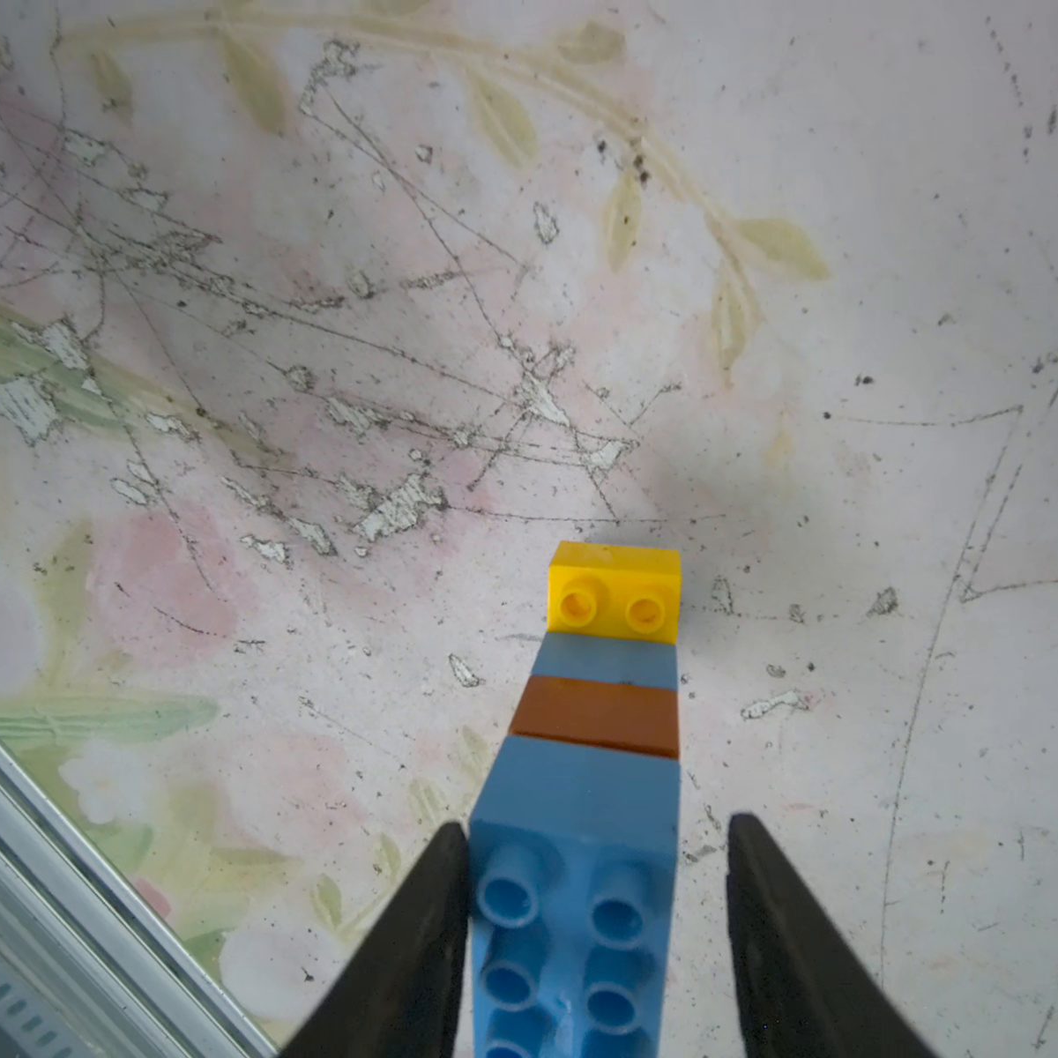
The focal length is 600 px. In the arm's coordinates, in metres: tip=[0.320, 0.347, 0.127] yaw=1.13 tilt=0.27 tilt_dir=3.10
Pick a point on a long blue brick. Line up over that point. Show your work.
Long blue brick: at (577, 809)
Spot straight below the gripper: (594, 858)
Gap right in the image ≈ -0.002 m
Gap up in the image ≈ 0.010 m
Image right, in the arm's axes = (cos(yaw), sin(yaw)) = (cos(1.13), sin(1.13)) = (0.427, 0.904)
Image up, in the arm's axes = (-sin(yaw), cos(yaw)) = (-0.904, 0.427)
Move = gap right · image right + gap up · image up = -0.002 · (0.427, 0.904) + 0.010 · (-0.904, 0.427) = (-0.010, 0.002) m
New position = tip + move = (0.320, 0.347) + (-0.010, 0.002) = (0.310, 0.349) m
Distance to move = √((-0.010)² + 0.002²) = 0.010 m
Lined up to begin with (within 0.02 m)? 0.010 < 0.02, so yes
